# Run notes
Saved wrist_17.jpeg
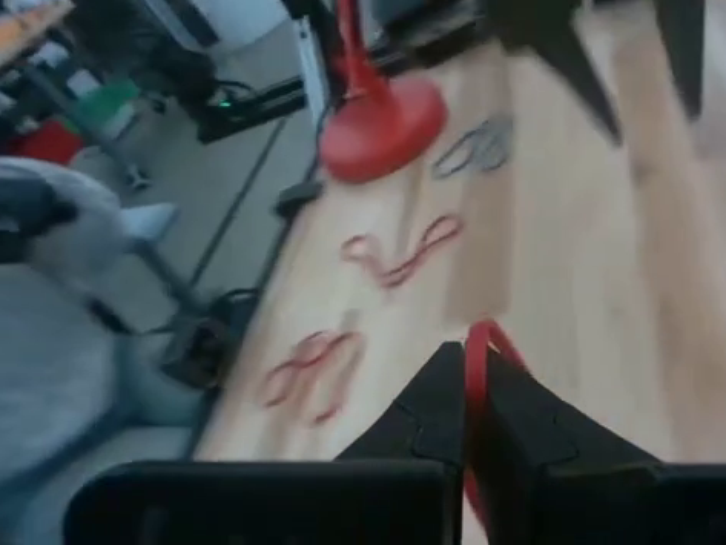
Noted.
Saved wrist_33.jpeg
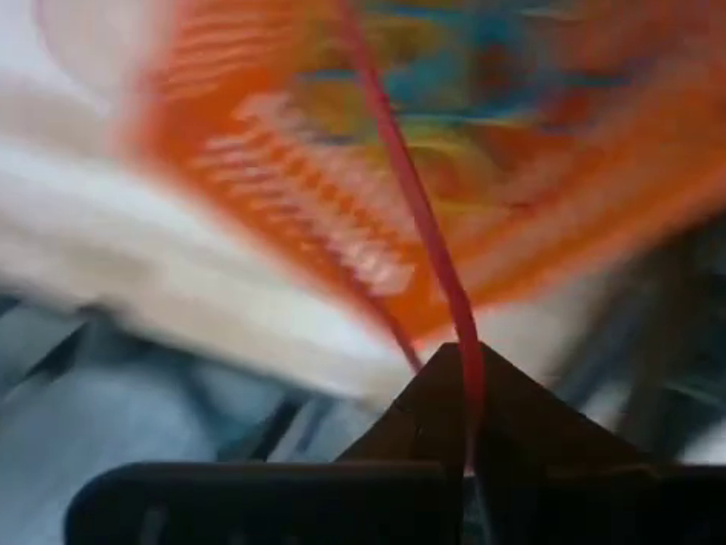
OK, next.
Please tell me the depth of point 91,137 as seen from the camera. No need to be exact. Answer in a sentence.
The camera sees point 91,137 at a depth of 10 inches.
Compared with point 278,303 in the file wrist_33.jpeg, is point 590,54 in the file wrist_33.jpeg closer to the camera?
Yep.
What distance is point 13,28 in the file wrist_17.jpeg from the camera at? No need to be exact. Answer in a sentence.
The range from the camera to point 13,28 in the file wrist_17.jpeg is 116 inches.
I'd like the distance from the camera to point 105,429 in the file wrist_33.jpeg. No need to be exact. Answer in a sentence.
Measured from the camera, point 105,429 in the file wrist_33.jpeg is 29 inches away.
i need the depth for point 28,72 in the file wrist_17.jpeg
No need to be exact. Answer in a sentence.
The z-distance from the camera to point 28,72 in the file wrist_17.jpeg is 119 inches.
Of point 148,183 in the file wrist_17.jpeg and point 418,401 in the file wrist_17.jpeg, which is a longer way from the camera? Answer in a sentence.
Of point 148,183 in the file wrist_17.jpeg and point 418,401 in the file wrist_17.jpeg, the camera is farther from point 148,183 in the file wrist_17.jpeg.
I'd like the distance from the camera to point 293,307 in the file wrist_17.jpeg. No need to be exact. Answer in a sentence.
The distance from the camera to point 293,307 in the file wrist_17.jpeg is 17 inches.
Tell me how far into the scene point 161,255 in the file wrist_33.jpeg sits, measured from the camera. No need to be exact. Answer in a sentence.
Point 161,255 in the file wrist_33.jpeg is at a depth of 12 inches.
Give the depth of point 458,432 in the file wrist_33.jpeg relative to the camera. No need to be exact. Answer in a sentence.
In camera coordinates, point 458,432 in the file wrist_33.jpeg has a depth of 3 inches.
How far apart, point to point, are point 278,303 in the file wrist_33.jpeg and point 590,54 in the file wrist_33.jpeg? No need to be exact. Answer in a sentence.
A string stretched from point 278,303 in the file wrist_33.jpeg to point 590,54 in the file wrist_33.jpeg would measure 8 inches.
